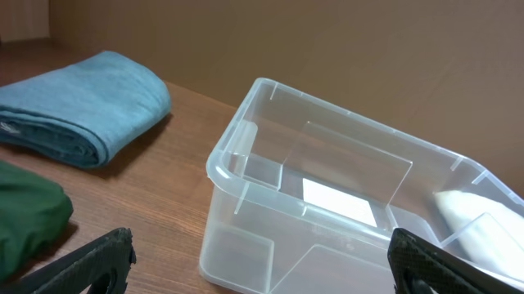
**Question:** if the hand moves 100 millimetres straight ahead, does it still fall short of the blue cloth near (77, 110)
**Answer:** Yes

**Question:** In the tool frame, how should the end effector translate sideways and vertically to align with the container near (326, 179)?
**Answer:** Right: 109 millimetres and down: 185 millimetres

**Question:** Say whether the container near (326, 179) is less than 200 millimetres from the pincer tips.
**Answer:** No

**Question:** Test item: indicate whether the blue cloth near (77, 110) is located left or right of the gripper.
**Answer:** Left

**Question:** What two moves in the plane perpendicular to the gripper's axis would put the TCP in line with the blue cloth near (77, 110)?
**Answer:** Left: 227 millimetres and down: 29 millimetres

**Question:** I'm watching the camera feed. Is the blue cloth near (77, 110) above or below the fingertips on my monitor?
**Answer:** Above

